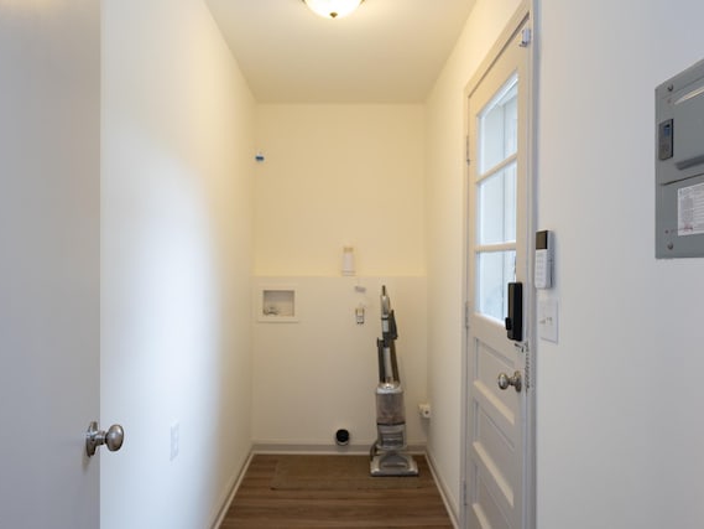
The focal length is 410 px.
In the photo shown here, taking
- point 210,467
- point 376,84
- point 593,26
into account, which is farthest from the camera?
point 376,84

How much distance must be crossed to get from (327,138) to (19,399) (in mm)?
2926

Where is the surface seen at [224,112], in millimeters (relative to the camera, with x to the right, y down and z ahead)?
(-739, -882, 2373)

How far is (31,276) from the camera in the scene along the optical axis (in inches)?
26.2

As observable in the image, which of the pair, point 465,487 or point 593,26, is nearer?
point 593,26

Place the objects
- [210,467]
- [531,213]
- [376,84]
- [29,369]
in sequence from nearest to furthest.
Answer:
1. [29,369]
2. [531,213]
3. [210,467]
4. [376,84]

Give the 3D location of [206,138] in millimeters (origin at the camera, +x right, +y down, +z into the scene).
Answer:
(-734, -634, 2055)

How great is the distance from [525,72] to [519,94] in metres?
0.07

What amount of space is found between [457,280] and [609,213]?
1.34 meters

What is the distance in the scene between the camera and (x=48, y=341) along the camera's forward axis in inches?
28.3

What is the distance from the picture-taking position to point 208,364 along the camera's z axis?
2113 mm

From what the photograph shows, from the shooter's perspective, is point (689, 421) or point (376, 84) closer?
point (689, 421)

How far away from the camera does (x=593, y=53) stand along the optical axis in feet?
3.31

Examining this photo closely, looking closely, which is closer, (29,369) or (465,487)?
(29,369)

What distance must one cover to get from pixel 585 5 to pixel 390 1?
1.18 metres

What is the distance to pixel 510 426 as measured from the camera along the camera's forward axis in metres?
1.48

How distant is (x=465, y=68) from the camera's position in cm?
214

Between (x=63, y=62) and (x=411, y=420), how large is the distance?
119 inches

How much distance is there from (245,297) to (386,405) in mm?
1241

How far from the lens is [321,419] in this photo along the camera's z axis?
3146 millimetres

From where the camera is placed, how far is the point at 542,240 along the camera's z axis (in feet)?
4.01

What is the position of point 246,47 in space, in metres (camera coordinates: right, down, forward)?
(-0.62, -1.27, 2.39)

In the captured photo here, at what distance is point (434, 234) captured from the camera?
2.84 m
